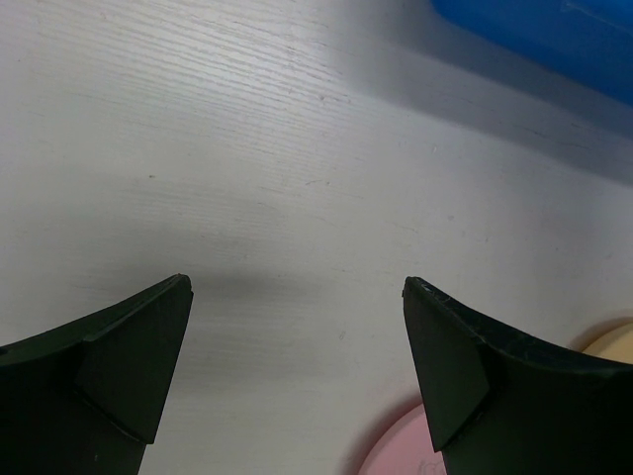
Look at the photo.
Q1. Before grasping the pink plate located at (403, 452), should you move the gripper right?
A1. Yep.

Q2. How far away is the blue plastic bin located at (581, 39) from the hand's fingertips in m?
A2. Around 0.206 m.

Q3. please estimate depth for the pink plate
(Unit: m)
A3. Around 0.328 m.

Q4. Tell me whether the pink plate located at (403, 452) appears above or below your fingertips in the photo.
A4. Below.

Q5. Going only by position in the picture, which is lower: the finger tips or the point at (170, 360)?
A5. The point at (170, 360).

